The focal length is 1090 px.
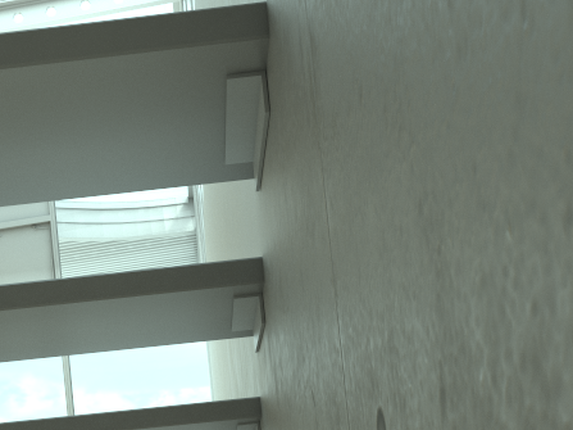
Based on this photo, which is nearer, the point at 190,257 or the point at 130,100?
the point at 130,100

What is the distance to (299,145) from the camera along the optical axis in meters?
1.02

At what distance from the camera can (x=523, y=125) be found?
0.36 m

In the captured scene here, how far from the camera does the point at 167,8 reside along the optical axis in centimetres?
1084

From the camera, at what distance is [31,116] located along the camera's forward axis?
4.43 feet

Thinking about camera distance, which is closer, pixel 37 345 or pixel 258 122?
pixel 258 122

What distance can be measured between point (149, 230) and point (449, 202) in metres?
14.5

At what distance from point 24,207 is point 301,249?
14.2 m

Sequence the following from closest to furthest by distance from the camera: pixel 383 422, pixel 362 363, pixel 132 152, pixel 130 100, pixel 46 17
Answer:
pixel 383 422, pixel 362 363, pixel 130 100, pixel 132 152, pixel 46 17

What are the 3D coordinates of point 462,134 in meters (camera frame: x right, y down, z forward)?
(0.06, -0.03, 0.44)

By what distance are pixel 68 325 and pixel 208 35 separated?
2.39 ft

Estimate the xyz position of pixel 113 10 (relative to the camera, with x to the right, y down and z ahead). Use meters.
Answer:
(-1.53, -1.73, 10.11)

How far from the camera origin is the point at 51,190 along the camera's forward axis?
1.63 m

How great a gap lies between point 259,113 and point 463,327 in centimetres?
97

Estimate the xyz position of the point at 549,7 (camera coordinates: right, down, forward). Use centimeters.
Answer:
(7, -5, 33)

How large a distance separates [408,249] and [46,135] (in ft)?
3.10

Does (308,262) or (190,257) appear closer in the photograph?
(308,262)

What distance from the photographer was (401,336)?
58 centimetres

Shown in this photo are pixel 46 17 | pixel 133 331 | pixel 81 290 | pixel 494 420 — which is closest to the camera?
pixel 494 420

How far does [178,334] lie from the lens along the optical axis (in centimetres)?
201

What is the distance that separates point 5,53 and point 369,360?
27.0 inches

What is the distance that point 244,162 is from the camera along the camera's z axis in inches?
63.2

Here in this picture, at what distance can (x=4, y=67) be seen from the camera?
1.22 m
